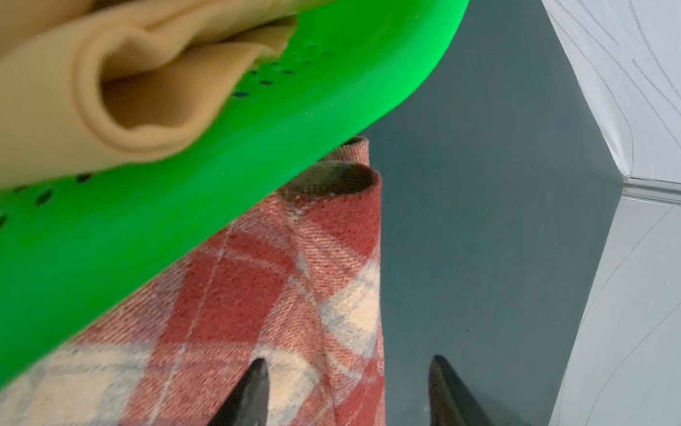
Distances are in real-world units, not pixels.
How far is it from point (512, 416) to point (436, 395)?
1.536 feet

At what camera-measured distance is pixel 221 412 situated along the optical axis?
0.245ft

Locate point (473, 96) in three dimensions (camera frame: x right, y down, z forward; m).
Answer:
(0.110, -0.090, 0.264)

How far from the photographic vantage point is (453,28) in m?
0.096

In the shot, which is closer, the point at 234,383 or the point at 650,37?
the point at 234,383

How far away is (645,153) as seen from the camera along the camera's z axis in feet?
1.645

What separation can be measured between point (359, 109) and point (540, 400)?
603mm

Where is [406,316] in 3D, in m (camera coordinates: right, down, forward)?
(0.053, 0.077, 0.266)

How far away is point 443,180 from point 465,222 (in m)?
0.053

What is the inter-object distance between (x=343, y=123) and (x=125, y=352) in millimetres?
122

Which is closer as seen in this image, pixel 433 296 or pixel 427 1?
pixel 427 1

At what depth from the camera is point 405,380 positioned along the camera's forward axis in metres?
0.281

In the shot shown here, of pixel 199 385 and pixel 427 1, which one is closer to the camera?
pixel 427 1

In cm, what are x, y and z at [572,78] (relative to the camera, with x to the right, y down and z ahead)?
(27.1, -14.7, 36.6)

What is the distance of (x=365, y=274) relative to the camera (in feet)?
0.502

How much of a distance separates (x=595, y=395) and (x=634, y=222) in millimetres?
288

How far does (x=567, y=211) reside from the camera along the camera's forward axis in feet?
1.413

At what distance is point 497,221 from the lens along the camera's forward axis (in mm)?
324

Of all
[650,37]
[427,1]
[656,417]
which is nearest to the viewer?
[427,1]

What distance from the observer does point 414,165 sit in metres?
0.239

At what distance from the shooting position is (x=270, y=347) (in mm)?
160

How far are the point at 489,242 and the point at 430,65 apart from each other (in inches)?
10.51

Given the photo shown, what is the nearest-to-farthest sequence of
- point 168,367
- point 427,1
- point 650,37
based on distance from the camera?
point 427,1
point 168,367
point 650,37
